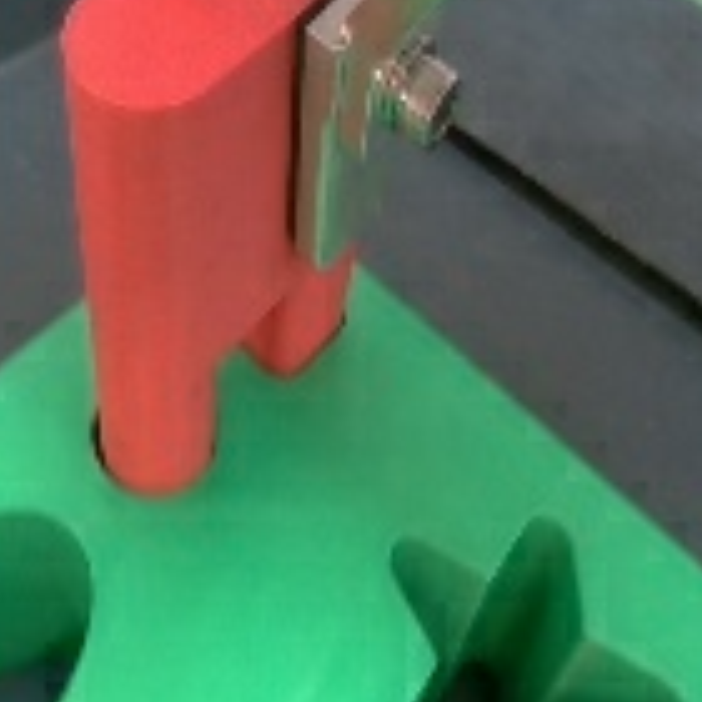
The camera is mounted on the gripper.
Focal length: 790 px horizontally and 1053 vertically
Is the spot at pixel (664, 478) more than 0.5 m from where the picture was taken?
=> no
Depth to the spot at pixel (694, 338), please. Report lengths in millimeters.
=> 288
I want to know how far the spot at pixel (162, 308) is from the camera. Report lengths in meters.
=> 0.121
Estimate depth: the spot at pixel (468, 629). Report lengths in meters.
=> 0.170
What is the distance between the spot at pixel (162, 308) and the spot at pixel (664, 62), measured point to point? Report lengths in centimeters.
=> 23.4
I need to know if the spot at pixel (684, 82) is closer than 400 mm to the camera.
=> yes
